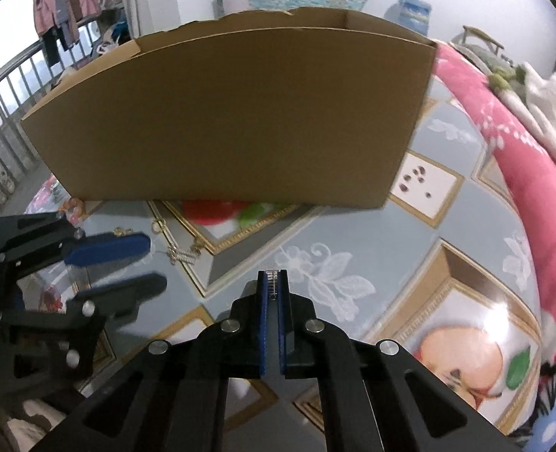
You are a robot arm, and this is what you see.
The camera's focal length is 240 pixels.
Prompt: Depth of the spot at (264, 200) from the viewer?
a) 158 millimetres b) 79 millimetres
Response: a)

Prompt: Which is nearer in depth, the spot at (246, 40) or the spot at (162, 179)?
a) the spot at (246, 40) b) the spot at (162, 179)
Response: a)

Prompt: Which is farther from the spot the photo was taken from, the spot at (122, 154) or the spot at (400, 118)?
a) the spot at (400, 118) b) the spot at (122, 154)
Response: b)

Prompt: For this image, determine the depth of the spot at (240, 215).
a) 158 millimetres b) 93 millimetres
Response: a)

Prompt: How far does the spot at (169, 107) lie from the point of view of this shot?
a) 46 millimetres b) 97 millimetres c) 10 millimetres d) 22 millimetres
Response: b)

